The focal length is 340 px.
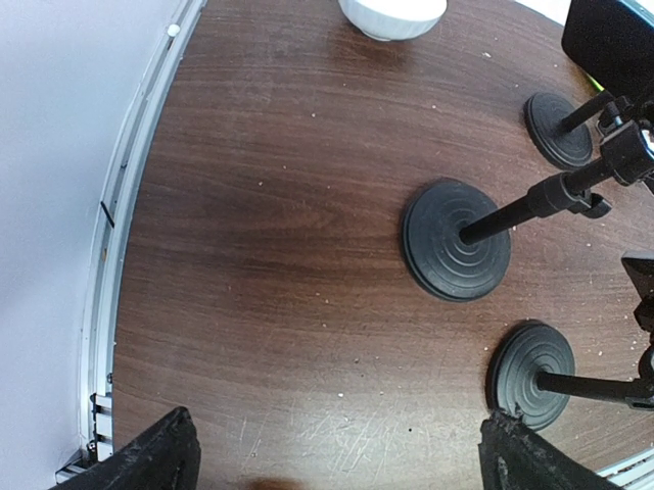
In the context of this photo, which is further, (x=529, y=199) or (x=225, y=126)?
(x=225, y=126)

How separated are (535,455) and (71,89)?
1.216 feet

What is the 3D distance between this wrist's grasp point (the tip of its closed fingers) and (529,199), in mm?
178

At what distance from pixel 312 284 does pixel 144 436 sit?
0.699 ft

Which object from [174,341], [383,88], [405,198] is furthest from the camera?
[383,88]

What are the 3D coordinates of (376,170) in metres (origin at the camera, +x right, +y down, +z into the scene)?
(0.037, -0.078, 0.308)

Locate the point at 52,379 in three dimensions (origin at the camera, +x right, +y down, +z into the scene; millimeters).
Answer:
(-264, 115, 231)

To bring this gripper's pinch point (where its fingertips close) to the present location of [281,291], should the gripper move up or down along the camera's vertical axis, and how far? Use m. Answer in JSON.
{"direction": "up", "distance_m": 0.024}

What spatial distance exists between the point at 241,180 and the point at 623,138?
0.276 metres

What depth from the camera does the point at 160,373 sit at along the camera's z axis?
0.812ft

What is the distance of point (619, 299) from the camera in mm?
334

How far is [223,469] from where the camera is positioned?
240 mm

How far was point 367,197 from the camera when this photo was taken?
11.88 inches

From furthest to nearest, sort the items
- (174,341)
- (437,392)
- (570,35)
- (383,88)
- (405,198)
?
(383,88) > (405,198) > (437,392) > (174,341) > (570,35)

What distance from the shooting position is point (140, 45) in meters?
0.310

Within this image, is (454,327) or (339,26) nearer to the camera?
(454,327)

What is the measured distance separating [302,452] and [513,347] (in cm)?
21.0

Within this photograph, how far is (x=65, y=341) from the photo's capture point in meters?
0.258

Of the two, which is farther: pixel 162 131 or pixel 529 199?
pixel 162 131

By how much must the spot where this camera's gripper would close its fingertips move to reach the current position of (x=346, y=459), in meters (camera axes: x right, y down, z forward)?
(0.008, 0.121, 0.164)

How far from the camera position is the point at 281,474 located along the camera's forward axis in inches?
9.73

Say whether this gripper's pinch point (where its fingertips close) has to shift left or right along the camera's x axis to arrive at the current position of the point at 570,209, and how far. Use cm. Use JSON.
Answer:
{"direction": "right", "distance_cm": 13.9}

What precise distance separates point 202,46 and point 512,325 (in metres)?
0.433

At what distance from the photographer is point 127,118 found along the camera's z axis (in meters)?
0.327

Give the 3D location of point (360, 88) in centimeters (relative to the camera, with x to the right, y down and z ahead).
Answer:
(2.5, -17.1, 32.3)

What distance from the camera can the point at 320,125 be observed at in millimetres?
308

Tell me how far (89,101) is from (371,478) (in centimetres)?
43.4
